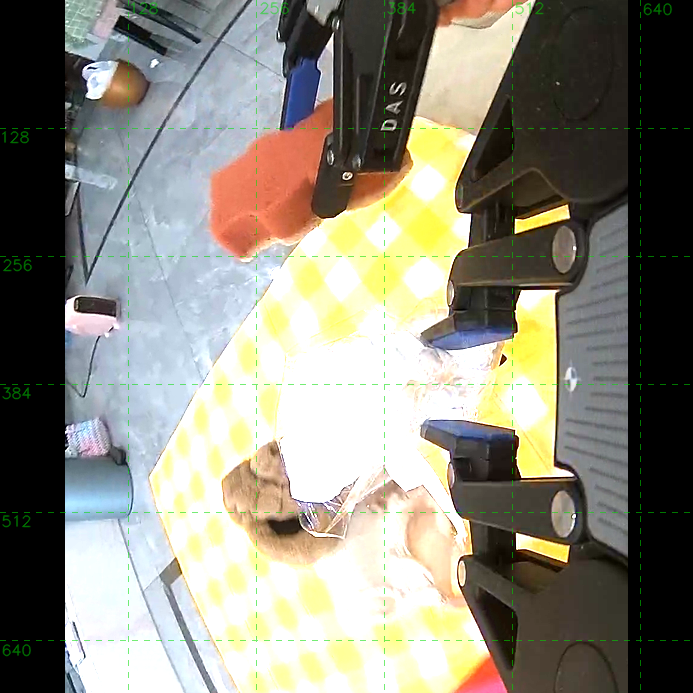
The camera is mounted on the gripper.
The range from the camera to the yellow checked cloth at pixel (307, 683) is 354 mm.
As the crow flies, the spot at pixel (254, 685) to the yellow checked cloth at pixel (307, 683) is 98 mm.
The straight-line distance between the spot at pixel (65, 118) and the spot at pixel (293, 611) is 4994 mm.
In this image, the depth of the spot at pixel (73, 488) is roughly 1294 mm.
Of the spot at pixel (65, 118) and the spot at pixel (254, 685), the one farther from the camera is the spot at pixel (65, 118).
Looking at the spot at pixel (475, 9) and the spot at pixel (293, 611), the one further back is the spot at pixel (293, 611).
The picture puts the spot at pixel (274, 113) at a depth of 1184 mm.
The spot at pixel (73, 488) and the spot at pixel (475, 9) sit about 1634 mm from each other.
